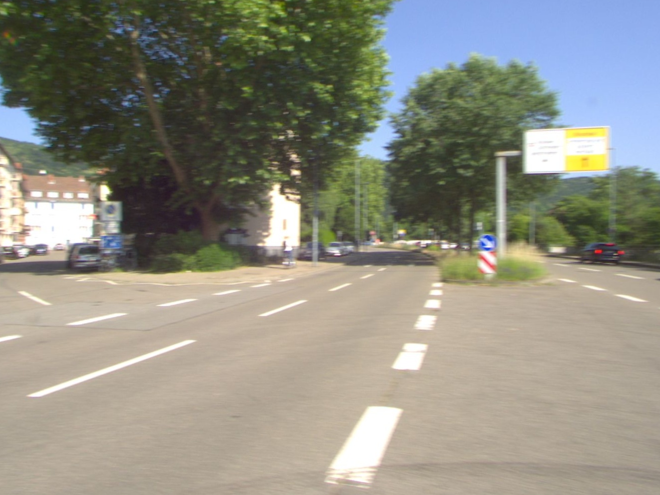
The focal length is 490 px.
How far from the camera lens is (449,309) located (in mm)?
11517

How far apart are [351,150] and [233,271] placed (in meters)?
12.2

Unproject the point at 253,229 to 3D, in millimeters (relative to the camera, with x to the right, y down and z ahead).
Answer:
(-6422, -1451, 40440)

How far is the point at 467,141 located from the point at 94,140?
21228 millimetres

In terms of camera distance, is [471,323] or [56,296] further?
[56,296]

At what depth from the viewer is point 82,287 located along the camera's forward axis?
16485 millimetres

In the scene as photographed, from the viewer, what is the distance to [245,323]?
29.8 ft

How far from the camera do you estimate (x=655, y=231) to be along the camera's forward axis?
4338cm

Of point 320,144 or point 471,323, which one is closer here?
point 471,323

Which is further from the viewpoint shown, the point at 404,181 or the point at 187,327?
the point at 404,181

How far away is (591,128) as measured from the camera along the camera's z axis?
27.6m

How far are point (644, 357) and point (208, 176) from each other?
18.7 meters

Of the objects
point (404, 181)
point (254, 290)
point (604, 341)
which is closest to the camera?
point (604, 341)

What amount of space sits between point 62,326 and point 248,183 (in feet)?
51.9

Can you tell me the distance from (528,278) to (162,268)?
16.1 meters

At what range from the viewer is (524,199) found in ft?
113

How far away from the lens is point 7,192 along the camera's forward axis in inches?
2795

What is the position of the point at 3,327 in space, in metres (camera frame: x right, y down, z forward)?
(-6.10, 1.43, 8.62)

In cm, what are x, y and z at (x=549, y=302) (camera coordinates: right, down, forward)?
(562, 135, 1336)

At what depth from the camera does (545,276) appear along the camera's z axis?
20366 millimetres

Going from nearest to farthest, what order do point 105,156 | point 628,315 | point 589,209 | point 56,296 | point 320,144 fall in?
point 628,315, point 56,296, point 320,144, point 105,156, point 589,209

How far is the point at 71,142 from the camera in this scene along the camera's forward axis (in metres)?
29.8

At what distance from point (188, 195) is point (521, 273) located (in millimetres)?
16479
